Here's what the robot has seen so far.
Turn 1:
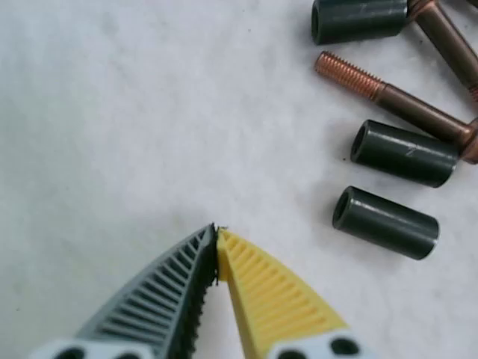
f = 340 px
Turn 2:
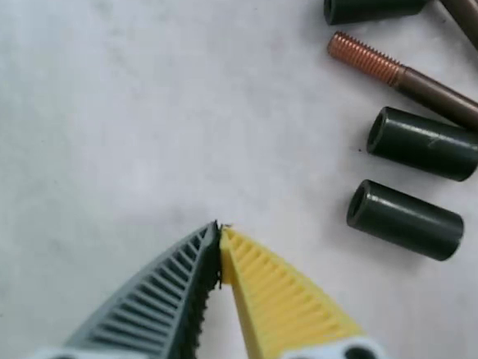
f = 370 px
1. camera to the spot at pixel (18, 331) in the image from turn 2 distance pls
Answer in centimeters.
14.1 cm
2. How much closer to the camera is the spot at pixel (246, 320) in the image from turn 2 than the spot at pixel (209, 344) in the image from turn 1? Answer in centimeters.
4.0 cm
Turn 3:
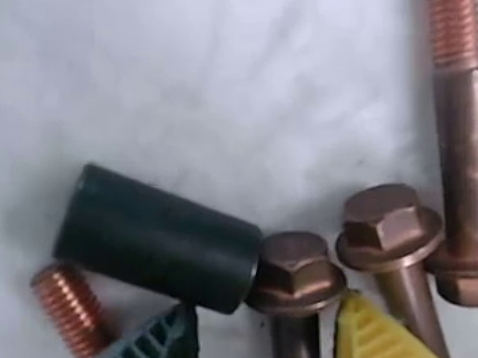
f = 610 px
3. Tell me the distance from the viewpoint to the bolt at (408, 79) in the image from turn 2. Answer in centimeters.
13.9 cm
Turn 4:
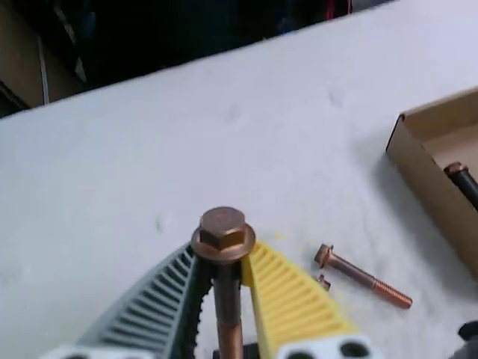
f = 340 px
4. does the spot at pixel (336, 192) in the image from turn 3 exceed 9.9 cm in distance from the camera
Yes
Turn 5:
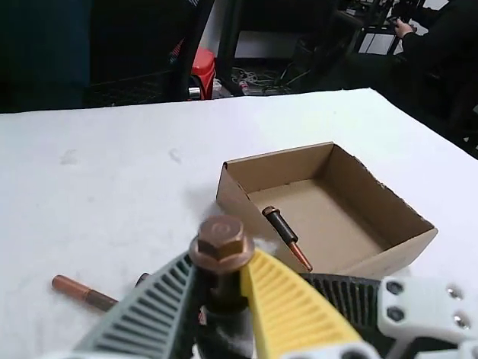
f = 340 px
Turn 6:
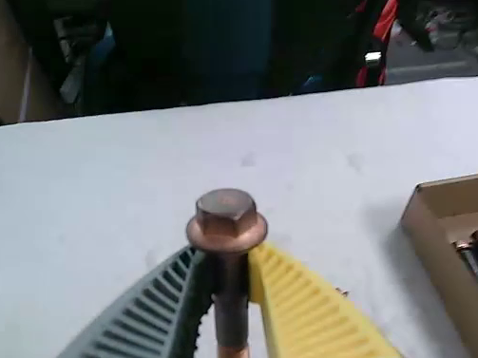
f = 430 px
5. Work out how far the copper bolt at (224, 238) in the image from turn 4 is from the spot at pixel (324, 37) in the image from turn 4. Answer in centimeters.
40.2 cm
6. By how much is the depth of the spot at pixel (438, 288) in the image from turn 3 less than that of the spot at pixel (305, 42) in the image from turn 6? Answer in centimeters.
50.3 cm
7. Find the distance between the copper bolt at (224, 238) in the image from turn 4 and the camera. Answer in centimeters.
11.1 cm
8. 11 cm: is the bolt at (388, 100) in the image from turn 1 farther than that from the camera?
Yes
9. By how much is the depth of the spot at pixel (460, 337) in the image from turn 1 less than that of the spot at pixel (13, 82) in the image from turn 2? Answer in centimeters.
2.7 cm
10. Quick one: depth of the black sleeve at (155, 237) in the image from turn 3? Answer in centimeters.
10.9 cm
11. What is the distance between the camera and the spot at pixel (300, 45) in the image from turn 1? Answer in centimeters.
15.3 cm
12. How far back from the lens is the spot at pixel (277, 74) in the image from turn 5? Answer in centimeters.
224.0 cm
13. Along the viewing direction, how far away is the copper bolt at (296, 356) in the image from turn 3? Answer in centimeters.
12.4 cm
